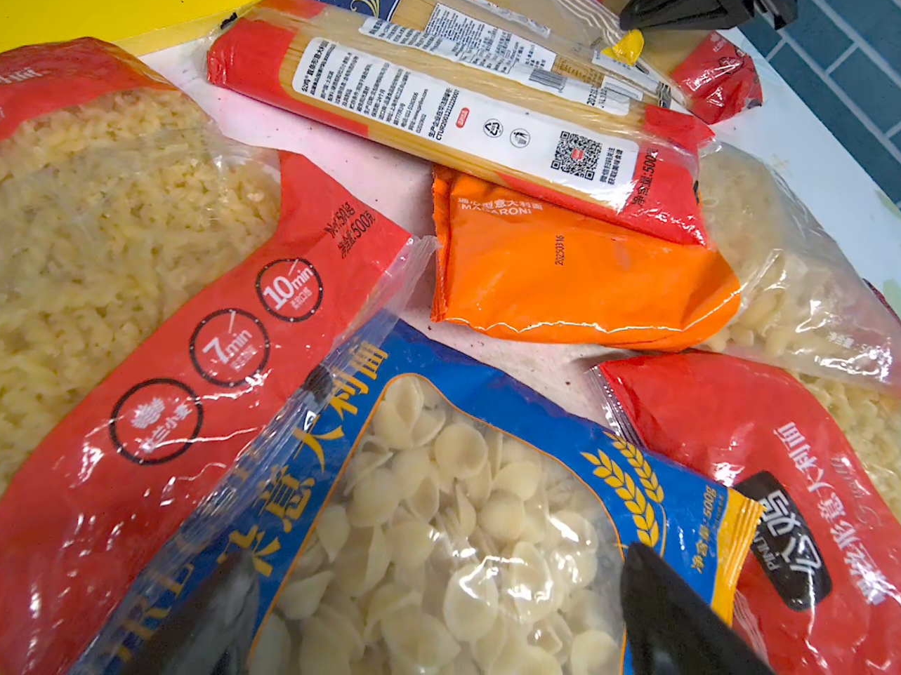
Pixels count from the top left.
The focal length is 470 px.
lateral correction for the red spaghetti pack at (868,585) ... right
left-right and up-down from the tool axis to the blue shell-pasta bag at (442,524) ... right by 0.4 centimetres, then down by 5.6 centimetres
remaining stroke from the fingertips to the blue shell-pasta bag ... 5.5 centimetres
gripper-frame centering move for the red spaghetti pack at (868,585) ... right by 19.2 centimetres, then down by 11.1 centimetres
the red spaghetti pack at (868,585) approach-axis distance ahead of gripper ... 6.7 centimetres
